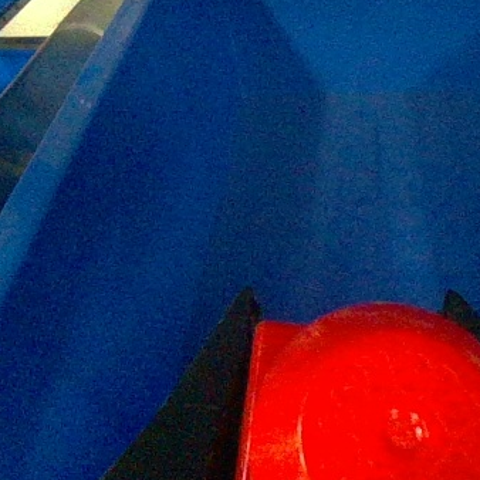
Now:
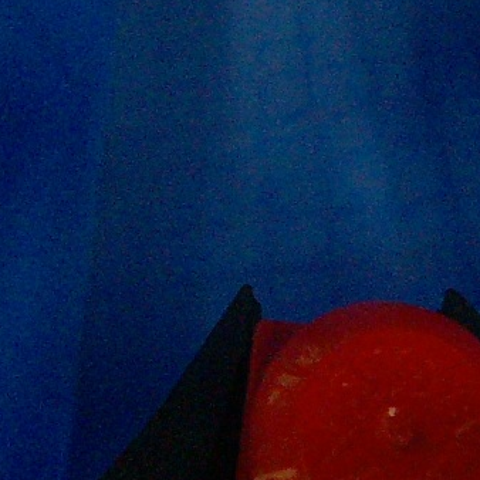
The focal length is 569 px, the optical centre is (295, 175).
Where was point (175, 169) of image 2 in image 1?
[267, 228]
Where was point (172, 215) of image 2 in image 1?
[261, 262]
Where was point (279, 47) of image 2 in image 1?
[357, 148]
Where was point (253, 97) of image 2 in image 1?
[333, 183]
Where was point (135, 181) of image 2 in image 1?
[235, 233]
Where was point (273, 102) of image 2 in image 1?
[348, 189]
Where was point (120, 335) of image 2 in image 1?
hidden
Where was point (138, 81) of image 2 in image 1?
[246, 160]
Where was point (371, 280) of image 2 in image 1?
hidden
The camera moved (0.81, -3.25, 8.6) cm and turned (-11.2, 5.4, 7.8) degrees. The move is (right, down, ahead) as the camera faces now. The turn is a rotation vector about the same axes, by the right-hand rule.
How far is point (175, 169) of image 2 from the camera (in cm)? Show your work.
In image 1: (267, 228)
Lens distortion: small
Corrected for the turn = (267, 228) rotated by (11.2, -5.4, -7.8) degrees = (213, 124)
Parallax in y = 124 - 169 = -45 px
Pixels from centre = 124 - 175 = -51 px
Depth = (focal length · move down - pixels from centre · move ahead) / parallax = (569 · (-3.25) - (-51) · 8.6) / (-45) = (-1849.25 - (-438.6)) / (-45) = -1410.65 / (-45) = 31.3 cm
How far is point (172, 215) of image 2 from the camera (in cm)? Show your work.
In image 1: (261, 262)
Lens distortion: small
Corrected for the turn = (261, 262) rotated by (11.2, -5.4, -7.8) degrees = (212, 158)
Parallax in y = 158 - 215 = -57 px
Pixels from centre = 158 - 175 = -17 px
Depth = (focal length · move down - pixels from centre · move ahead) / parallax = (569 · (-3.25) - (-17) · 8.6) / (-57) = (-1849.25 - (-146.2)) / (-57) = -1703.05 / (-57) = 29.9 cm
